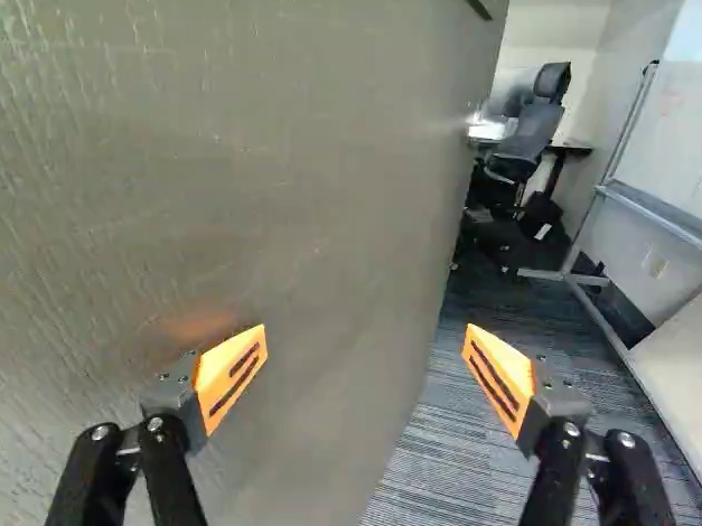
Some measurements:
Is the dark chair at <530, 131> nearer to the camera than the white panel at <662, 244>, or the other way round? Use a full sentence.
In the depth comparison of the white panel at <662, 244> and the dark chair at <530, 131>, the closer one is the white panel.

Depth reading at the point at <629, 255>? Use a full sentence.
The camera is separated from the point at <629, 255> by 1.50 m.

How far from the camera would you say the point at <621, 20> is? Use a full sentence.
The distance between the lens and the point at <621, 20> is 1.82 m.

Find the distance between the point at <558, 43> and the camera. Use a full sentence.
Seen from the camera, the point at <558, 43> lies at a depth of 2.15 m.

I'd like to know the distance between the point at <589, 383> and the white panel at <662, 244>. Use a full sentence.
A string stretched from the point at <589, 383> to the white panel at <662, 244> would measure 0.86 m.

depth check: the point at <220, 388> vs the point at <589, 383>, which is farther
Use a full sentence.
Of the point at <220, 388> and the point at <589, 383>, the one farther from the camera is the point at <589, 383>.

